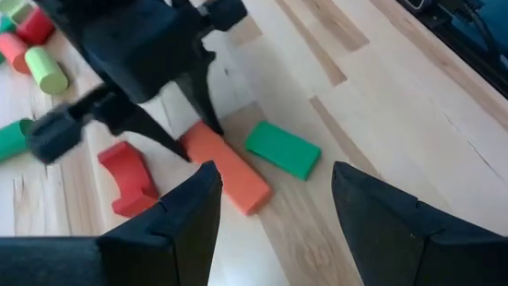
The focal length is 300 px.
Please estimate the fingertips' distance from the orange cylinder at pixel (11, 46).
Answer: 41.5 cm
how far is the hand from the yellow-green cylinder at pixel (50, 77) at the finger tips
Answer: 33.4 cm
